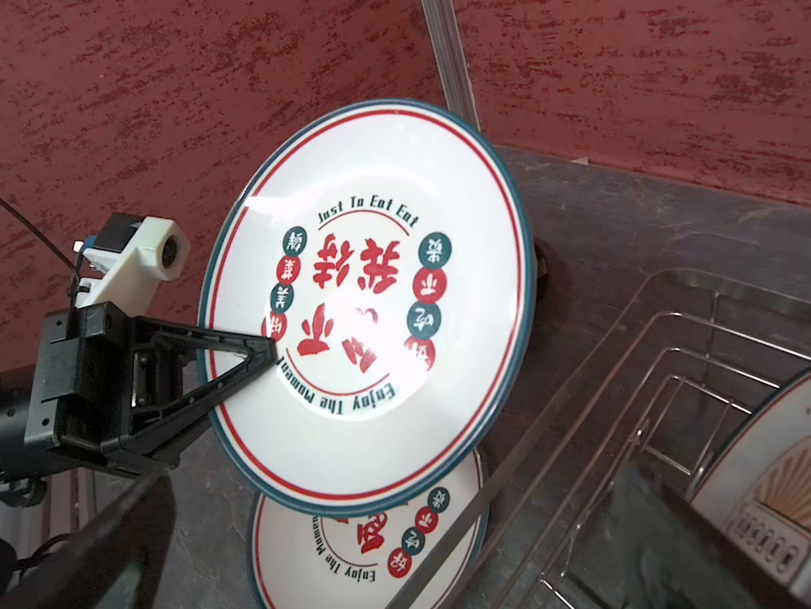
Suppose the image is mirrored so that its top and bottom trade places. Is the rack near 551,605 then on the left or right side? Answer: right
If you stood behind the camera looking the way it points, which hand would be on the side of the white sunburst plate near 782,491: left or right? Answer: right
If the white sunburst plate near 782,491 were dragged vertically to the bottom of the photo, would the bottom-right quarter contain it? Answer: yes
